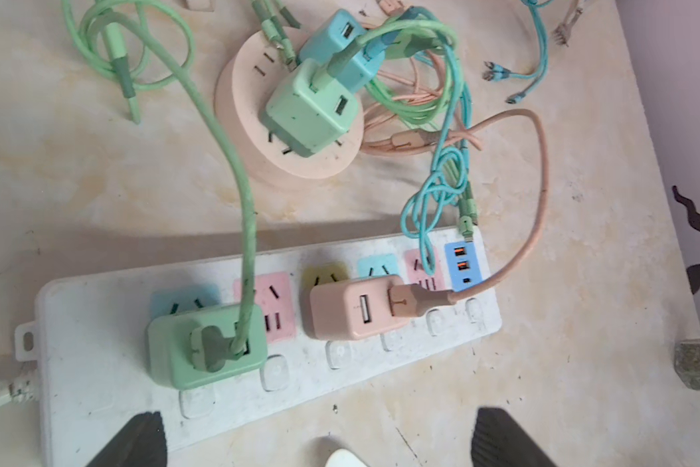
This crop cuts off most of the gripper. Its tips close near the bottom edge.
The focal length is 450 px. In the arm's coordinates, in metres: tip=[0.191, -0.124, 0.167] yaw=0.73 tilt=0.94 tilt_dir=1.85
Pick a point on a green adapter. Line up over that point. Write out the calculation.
Green adapter: pixel (206, 351)
Where the gripper would land: (145, 394)
Error right in the image ≈ -0.002 m
Error up in the image ≈ 0.018 m
Image right, in the arm's axes = (cos(yaw), sin(yaw)) = (cos(0.73), sin(0.73)) = (0.745, 0.667)
Image up, in the arm's axes = (-sin(yaw), cos(yaw)) = (-0.667, 0.745)
Move = error right × image right + error up × image up = -0.002 × (0.745, 0.667) + 0.018 × (-0.667, 0.745) = (-0.013, 0.012) m
Target = tip + move = (0.191, -0.124) + (-0.013, 0.012) = (0.178, -0.112) m
Length of the move = √((-0.013)² + 0.012²) = 0.018 m
Lined up before the move (within 0.02 m)? 0.018 < 0.02, so yes
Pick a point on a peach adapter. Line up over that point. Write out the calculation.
Peach adapter: pixel (352, 318)
Where the gripper would land: (145, 394)
Error right in the image ≈ 0.078 m
Error up in the image ≈ 0.032 m
Image right, in the arm's axes = (cos(yaw), sin(yaw)) = (cos(0.73), sin(0.73)) = (0.745, 0.667)
Image up, in the arm's axes = (-sin(yaw), cos(yaw)) = (-0.667, 0.745)
Move = error right × image right + error up × image up = 0.078 × (0.745, 0.667) + 0.032 × (-0.667, 0.745) = (0.037, 0.076) m
Target = tip + move = (0.191, -0.124) + (0.037, 0.076) = (0.228, -0.048) m
Length of the move = √(0.037² + 0.076²) = 0.085 m
Lined up before the move (within 0.02 m)? 0.085 ≥ 0.02, so no
